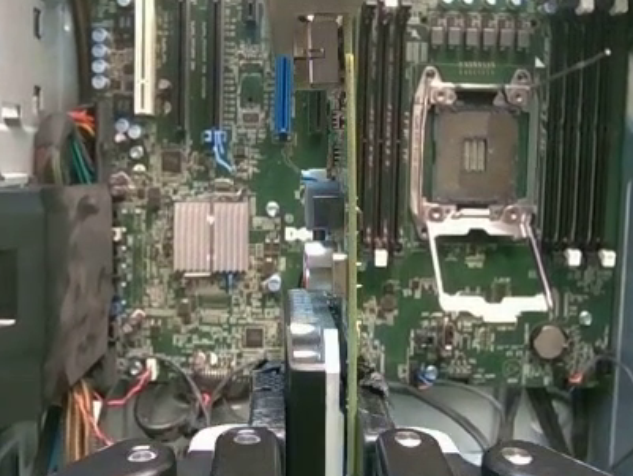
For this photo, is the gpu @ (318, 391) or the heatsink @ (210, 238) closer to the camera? The gpu
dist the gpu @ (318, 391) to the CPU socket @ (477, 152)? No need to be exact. 28 centimetres
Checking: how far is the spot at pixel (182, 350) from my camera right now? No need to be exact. 38 centimetres
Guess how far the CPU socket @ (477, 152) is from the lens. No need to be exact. 38 centimetres
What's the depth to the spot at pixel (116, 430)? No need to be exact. 38 centimetres
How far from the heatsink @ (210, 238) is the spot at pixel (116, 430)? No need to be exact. 13 centimetres
